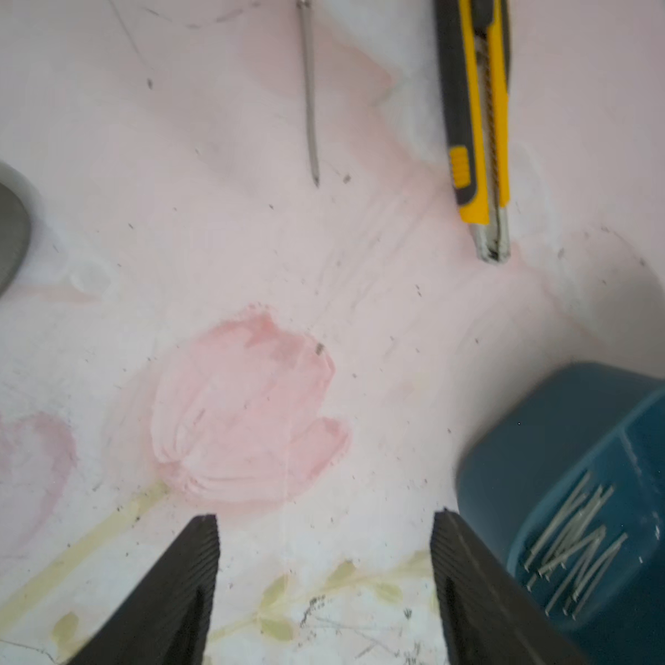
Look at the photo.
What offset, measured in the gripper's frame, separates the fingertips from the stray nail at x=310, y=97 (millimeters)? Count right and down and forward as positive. (-6, -98, 139)
